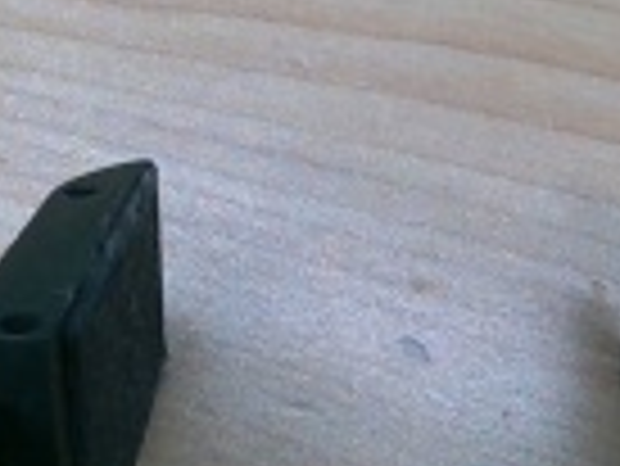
- How far from the camera would you say point (224,282) is?
(1) 9.2 inches
(2) 4.4 inches
(3) 2.1 inches
(4) 1.0 inches
- 2
- I'd like to know the distance between point (79,278) and point (174,92).
(1) 2.4 inches
(2) 1.3 inches
- 1
- So which is further, point (97,395) or point (359,228)?
(1) point (359,228)
(2) point (97,395)
- 1
- Point (174,92) or point (79,278), which one's closer?
(1) point (174,92)
(2) point (79,278)
- 2
- Work out how far point (418,165) is from the camera's viewpoint.
(1) 22.0 inches
(2) 10.2 inches
(3) 4.7 inches
- 3
